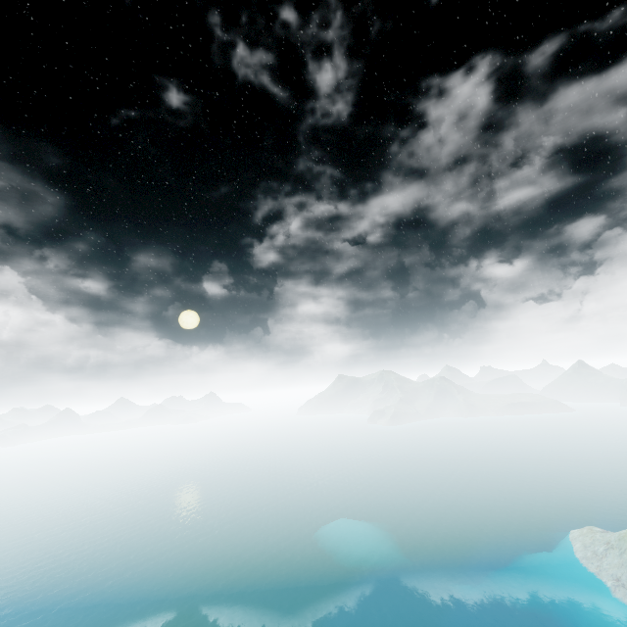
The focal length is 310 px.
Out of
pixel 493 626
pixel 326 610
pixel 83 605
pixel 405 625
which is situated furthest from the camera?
pixel 83 605

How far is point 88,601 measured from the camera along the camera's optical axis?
2840 inches

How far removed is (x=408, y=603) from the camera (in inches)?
2494

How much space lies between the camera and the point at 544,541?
253 feet

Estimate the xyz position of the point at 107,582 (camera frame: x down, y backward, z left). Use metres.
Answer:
(68.30, -79.62, 52.38)

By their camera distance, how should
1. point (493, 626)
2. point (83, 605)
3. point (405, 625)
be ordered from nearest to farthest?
point (493, 626) → point (405, 625) → point (83, 605)

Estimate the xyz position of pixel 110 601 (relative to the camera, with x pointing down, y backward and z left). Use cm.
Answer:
(6558, -7150, 4636)

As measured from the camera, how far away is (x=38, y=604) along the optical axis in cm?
7625

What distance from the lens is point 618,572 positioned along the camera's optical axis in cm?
5384

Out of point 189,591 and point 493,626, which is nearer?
point 493,626

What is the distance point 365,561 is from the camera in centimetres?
7331

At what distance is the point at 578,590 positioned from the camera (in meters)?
54.9

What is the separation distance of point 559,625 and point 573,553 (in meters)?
17.3

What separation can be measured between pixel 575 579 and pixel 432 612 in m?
26.5

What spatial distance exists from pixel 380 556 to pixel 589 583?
128 ft

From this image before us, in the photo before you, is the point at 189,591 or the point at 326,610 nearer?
the point at 326,610

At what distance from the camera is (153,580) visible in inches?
3130

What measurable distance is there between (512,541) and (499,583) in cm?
2294

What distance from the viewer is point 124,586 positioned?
77.8m

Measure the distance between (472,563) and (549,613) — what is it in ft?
66.2

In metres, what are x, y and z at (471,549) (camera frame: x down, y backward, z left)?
(59.33, -78.94, -39.84)

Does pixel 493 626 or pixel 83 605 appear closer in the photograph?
pixel 493 626

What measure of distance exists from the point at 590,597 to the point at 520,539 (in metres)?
28.6
